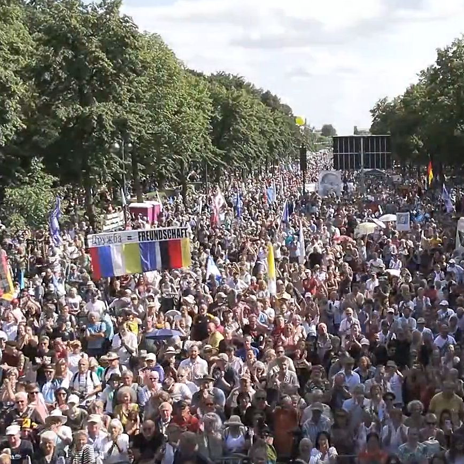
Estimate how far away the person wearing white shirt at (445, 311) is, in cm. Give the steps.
Opposite edges: (446, 300), (446, 321)
Physical span: about 32.9 cm
Span in the image = 321 - 300 = 21 px
Focal length: about 930 px
Distance from the camera = focal length * physical span / span in the image = 930 * 32.9 / 21 = 1457.0 cm
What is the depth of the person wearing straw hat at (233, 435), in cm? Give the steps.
Opposite edges: (233, 415), (234, 454)
Physical span: about 40.1 cm
Span in the image = sqrt((234 - 233)^2 + (454 - 415)^2) = 39 px
Distance from the camera = focal length * physical span / span in the image = 930 * 40.1 / 39 = 956.2 cm
